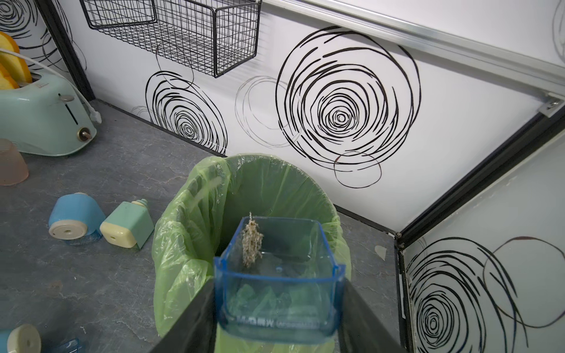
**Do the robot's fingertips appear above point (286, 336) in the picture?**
Yes.

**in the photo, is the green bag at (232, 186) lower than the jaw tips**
No.

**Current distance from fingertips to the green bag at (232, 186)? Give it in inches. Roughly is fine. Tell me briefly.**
About 9 inches from the green bag at (232, 186).

